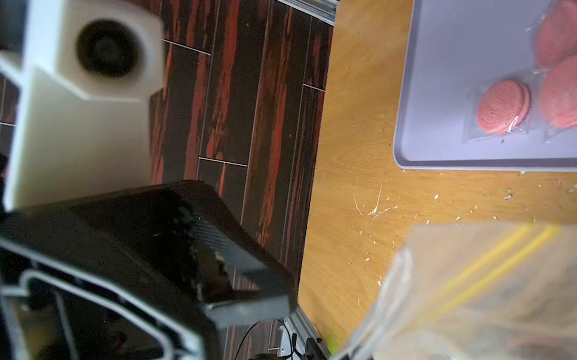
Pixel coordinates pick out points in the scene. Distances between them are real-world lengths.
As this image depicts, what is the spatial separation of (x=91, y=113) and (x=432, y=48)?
1.176ft

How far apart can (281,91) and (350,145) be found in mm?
333

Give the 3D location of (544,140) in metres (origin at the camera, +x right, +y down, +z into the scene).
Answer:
(0.196, -0.029, 0.195)

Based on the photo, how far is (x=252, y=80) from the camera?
80.2 centimetres

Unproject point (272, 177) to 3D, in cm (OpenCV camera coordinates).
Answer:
(-3.4, -0.5, 81.9)

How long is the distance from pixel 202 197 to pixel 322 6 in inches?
32.09

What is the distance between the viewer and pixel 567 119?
0.565 feet

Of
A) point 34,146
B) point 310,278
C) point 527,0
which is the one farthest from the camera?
point 310,278

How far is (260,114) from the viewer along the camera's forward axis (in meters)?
0.808

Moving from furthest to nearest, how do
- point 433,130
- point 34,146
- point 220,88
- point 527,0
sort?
point 220,88
point 433,130
point 527,0
point 34,146

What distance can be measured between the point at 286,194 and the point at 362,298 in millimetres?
428

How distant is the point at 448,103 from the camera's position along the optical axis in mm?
304

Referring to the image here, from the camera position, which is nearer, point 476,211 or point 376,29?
point 476,211

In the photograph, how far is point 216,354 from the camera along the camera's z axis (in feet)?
0.306

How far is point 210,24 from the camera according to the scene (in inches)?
30.66

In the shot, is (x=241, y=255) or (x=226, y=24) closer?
(x=241, y=255)

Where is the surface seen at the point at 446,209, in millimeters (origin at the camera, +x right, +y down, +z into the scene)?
(172, 30, 291)

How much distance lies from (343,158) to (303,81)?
0.331m

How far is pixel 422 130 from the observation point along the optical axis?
34.3cm

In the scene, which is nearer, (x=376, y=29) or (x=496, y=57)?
(x=496, y=57)

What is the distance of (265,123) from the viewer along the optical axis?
0.812 m

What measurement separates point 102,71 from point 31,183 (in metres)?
0.043

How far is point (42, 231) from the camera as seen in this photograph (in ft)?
0.349
